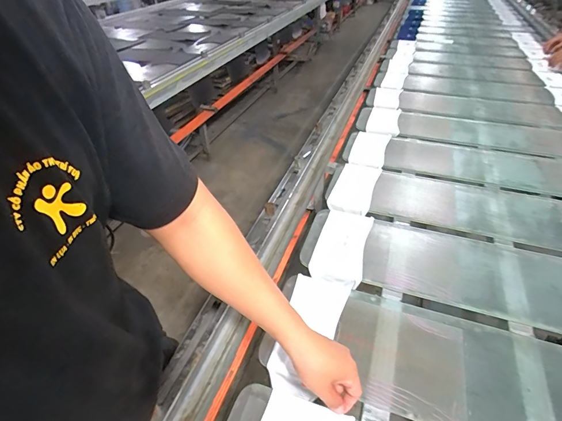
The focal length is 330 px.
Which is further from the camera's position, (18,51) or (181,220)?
(181,220)

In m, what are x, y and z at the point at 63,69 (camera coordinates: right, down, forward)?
(-0.138, -0.090, 0.210)

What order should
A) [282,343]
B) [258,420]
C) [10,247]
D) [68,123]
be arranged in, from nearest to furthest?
[10,247] < [68,123] < [282,343] < [258,420]

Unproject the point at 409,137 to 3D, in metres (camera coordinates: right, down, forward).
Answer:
(0.452, -0.259, 1.166)

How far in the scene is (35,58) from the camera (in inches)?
7.75

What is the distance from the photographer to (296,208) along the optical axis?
0.849m

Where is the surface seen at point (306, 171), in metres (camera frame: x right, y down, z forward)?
(0.073, -0.115, 0.960)

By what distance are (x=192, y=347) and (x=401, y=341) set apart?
1.192 ft

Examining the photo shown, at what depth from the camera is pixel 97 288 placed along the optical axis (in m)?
0.263

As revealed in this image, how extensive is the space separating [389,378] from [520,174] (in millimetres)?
808

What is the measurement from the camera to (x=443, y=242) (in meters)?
0.762

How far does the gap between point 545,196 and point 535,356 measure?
0.551 meters

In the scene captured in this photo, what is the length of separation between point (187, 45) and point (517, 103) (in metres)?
2.048

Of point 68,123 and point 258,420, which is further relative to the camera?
point 258,420

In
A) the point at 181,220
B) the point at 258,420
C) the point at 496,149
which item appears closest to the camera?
the point at 181,220

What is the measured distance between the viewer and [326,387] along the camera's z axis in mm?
459

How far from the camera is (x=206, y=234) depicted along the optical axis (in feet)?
1.271

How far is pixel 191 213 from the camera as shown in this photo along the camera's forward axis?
37.8 cm

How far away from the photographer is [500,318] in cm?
61.6

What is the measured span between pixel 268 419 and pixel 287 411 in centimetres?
3.1

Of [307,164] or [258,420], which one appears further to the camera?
[307,164]

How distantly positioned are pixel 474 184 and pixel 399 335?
1.844 ft

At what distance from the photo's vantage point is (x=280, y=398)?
52.3 centimetres
